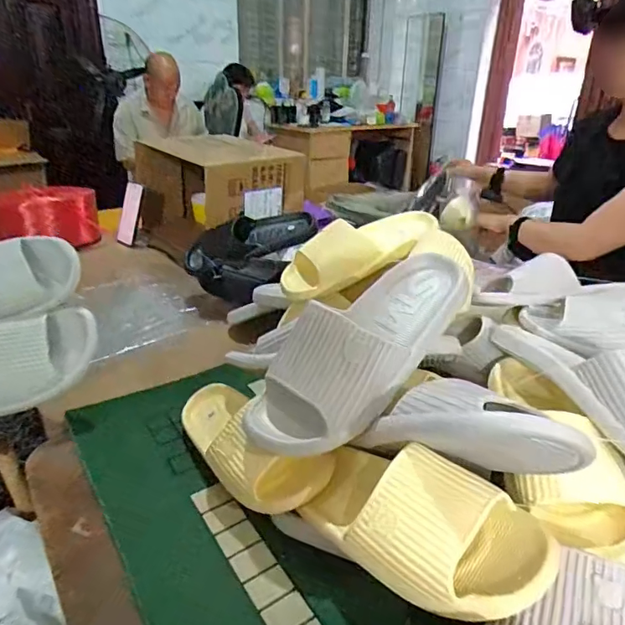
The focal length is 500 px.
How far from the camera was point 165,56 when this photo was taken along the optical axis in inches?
94.63

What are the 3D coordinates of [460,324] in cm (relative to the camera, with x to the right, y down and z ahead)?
(21.1, 1.7, 70.6)

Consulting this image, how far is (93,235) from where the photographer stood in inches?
49.77

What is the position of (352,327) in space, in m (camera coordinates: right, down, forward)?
(0.039, 0.014, 0.485)

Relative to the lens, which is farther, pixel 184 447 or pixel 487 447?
pixel 184 447

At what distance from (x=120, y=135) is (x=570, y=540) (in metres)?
2.551

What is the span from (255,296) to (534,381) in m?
0.448

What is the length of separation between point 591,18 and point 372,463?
101.3cm

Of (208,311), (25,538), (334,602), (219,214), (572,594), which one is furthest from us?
(219,214)

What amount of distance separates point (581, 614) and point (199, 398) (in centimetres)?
45.5

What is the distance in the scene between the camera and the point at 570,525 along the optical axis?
423 millimetres

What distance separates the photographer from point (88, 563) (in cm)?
48.1

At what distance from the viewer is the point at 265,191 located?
115.1 cm

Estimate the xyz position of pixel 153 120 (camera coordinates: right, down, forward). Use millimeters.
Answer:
(-805, -975, 2515)

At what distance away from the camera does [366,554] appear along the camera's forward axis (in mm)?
407

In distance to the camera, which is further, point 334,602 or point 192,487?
point 192,487

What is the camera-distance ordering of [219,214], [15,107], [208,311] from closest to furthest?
1. [208,311]
2. [219,214]
3. [15,107]

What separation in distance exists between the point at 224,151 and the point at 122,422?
0.821 meters

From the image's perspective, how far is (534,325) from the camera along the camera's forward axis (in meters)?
0.646

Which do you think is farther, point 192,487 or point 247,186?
point 247,186

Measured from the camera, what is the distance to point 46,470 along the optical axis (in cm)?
54.6

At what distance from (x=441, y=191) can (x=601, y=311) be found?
0.886 m

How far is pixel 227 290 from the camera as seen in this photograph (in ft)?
3.104
